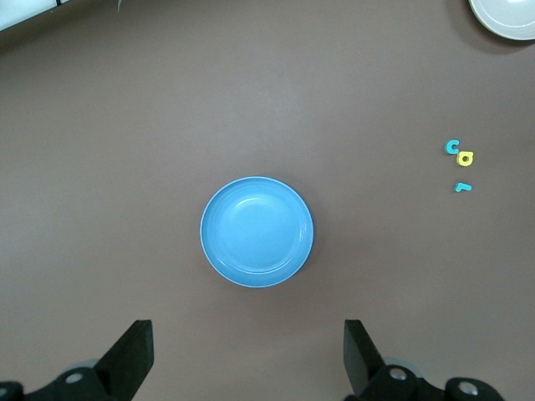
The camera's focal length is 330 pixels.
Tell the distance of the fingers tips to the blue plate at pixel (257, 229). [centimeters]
41.8
